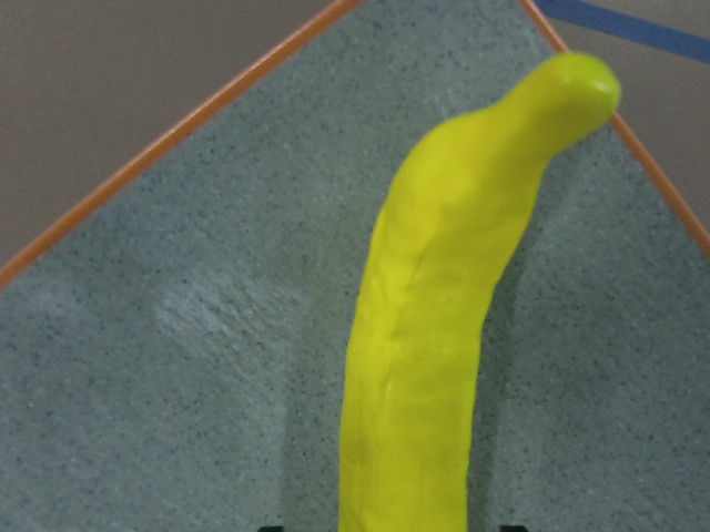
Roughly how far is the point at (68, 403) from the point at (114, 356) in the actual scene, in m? 0.017 m.
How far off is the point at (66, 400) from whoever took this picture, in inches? 5.5 in.
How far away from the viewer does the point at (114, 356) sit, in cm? 14.3 cm.
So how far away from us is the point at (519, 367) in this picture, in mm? 169 mm.
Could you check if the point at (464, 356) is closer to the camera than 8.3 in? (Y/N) Y.
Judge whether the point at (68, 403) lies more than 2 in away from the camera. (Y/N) Y.
